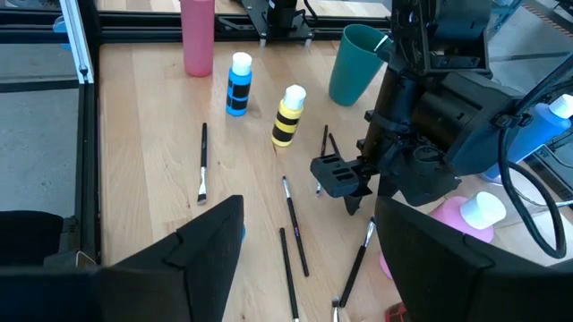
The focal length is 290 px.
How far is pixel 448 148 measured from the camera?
245 mm

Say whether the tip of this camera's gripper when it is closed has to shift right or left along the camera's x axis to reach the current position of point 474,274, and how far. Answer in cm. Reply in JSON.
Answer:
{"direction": "right", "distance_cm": 2.8}

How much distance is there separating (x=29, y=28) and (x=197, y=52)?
27.2cm

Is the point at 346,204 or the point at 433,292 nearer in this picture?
the point at 433,292

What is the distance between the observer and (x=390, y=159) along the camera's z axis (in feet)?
1.069

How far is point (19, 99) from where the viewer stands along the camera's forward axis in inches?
53.80

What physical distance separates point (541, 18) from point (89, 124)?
515.8 cm

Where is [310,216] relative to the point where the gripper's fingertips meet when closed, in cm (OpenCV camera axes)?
(2.3, 5.9, 28.1)

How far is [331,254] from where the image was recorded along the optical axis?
0.365m

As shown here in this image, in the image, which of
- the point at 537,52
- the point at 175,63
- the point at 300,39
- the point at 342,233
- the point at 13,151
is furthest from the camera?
the point at 537,52

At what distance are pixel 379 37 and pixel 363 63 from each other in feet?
0.218

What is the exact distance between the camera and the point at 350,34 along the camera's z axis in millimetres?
482

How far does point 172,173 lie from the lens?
0.387 m

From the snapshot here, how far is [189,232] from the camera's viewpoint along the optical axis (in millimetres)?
75

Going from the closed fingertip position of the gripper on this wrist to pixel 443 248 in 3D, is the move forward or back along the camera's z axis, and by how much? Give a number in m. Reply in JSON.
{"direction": "back", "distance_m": 0.041}

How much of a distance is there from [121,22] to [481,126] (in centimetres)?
59.6

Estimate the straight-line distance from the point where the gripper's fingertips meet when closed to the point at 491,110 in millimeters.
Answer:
200

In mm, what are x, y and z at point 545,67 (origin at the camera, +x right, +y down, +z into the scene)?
(2602, -911, 2883)

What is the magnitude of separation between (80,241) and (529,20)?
4.961 meters

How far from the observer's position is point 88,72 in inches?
17.48

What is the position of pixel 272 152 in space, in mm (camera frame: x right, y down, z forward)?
(-19, -10, 443)

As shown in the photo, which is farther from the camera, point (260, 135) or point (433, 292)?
point (260, 135)

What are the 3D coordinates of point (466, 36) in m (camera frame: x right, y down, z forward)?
(0.163, -0.111, 0.260)

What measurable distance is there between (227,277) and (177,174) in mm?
325

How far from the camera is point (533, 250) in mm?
435

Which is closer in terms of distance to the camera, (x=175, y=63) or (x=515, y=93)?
(x=515, y=93)

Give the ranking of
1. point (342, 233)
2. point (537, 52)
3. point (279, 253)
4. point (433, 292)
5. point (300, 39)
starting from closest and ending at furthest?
1. point (433, 292)
2. point (279, 253)
3. point (342, 233)
4. point (300, 39)
5. point (537, 52)
